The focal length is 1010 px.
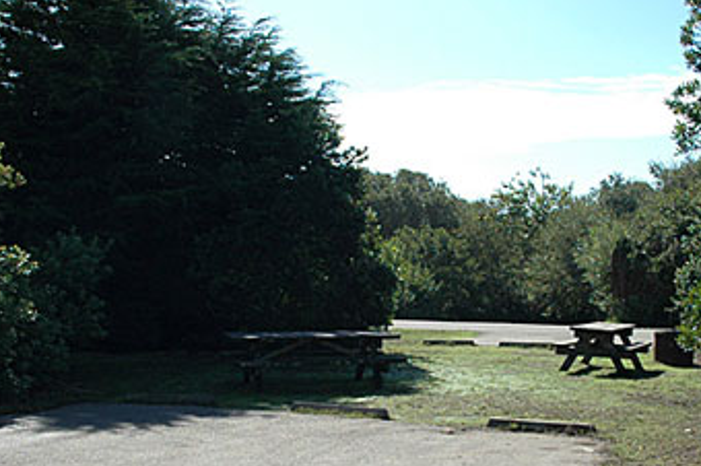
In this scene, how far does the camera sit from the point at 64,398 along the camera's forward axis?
42.3ft

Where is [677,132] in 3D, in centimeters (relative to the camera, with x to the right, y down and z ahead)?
(240, -74, 735)

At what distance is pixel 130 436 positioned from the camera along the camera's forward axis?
10.2m

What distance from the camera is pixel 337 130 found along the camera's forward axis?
21206 millimetres

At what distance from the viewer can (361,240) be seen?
21.0 meters

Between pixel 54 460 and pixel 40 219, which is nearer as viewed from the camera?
pixel 54 460

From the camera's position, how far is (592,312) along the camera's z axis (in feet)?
113

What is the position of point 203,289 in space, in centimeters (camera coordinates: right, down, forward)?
(-282, 111, 1977)

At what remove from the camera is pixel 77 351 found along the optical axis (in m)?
19.8

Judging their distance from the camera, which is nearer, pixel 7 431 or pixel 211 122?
pixel 7 431

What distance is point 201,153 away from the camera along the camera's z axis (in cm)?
2088

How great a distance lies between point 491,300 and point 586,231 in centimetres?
523

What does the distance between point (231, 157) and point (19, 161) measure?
13.0 ft

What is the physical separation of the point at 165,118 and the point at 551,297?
63.7 ft

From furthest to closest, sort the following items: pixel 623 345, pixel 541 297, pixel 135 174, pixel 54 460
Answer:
pixel 541 297 > pixel 135 174 > pixel 623 345 > pixel 54 460

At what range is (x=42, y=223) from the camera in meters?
18.4

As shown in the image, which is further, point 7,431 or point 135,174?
point 135,174

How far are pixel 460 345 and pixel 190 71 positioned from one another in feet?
27.3

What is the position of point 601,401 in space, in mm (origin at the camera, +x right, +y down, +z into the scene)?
(3235, 2164, 12716)

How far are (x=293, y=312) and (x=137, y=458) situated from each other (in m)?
11.5

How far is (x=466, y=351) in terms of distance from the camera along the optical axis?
20.9m

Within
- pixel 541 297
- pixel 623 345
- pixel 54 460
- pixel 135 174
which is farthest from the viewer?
pixel 541 297

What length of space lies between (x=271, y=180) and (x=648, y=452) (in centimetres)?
1236
